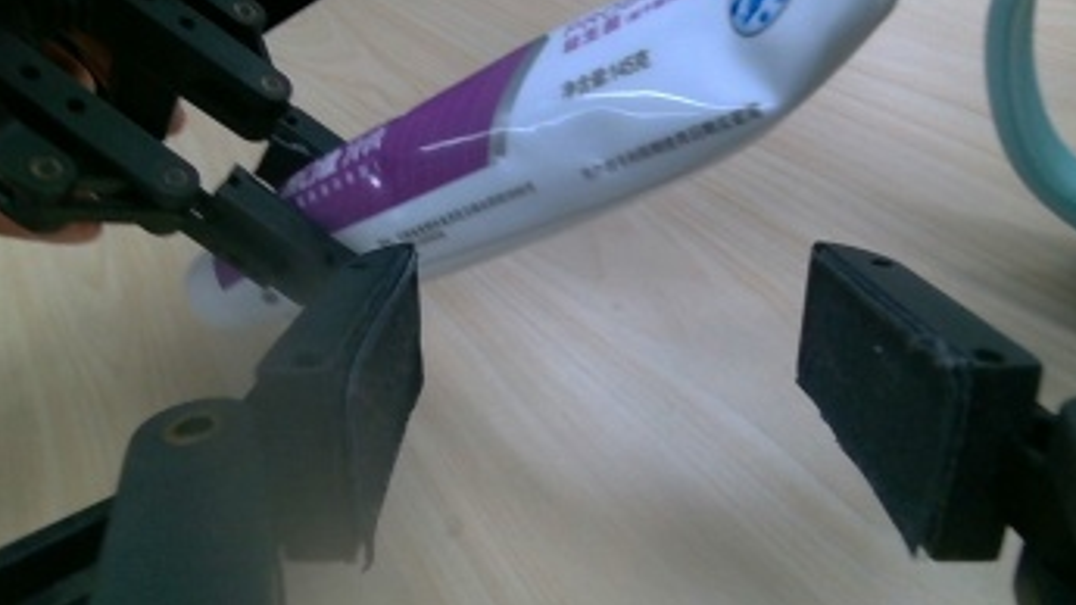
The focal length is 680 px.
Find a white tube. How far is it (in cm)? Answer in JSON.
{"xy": [665, 79], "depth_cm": 11.4}
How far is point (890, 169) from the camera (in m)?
0.230
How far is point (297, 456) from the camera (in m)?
0.068
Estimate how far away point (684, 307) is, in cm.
22.0
